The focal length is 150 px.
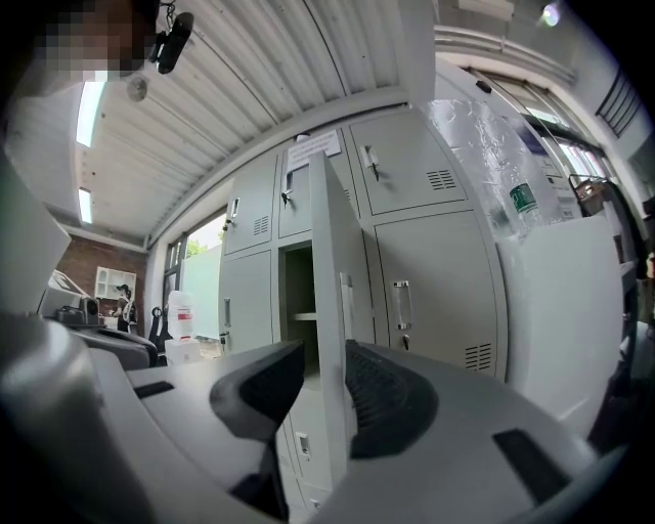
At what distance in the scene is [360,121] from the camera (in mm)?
461

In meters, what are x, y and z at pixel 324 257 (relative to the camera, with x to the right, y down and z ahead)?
(-0.002, -0.005, 0.132)

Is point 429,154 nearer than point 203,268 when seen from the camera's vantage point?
Yes

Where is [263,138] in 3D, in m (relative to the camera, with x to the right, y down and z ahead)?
(-0.644, -1.268, 1.246)

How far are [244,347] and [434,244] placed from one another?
63.7cm

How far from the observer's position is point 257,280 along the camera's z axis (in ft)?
1.562

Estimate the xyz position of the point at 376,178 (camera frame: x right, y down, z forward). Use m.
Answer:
(0.132, -0.231, 0.377)

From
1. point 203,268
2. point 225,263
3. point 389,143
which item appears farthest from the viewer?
point 203,268

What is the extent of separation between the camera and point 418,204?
34.1 cm

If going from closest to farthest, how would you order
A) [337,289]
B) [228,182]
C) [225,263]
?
[337,289], [225,263], [228,182]

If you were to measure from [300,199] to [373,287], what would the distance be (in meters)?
0.353

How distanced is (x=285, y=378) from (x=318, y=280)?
2.94 inches

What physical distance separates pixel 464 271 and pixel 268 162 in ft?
2.620

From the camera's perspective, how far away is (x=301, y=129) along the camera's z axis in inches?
46.13

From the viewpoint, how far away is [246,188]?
0.607m

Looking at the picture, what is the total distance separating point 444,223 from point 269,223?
518mm

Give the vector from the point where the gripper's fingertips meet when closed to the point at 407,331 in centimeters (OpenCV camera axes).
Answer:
(18.4, 9.5, 19.4)

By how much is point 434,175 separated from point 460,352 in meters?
0.442

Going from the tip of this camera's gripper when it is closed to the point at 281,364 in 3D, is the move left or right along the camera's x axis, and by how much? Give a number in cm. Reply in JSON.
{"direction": "left", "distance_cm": 1.8}

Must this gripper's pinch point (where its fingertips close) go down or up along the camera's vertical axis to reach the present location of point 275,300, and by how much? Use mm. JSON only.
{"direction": "down", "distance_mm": 55}

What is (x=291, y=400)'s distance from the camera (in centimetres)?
7.3

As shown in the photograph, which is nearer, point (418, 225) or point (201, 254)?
point (418, 225)

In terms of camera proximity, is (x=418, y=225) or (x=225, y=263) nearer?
(x=418, y=225)

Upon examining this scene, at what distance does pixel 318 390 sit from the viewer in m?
0.345

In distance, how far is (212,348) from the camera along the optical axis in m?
1.547

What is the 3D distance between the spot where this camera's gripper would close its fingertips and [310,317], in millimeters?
362

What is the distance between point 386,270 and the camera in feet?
1.127
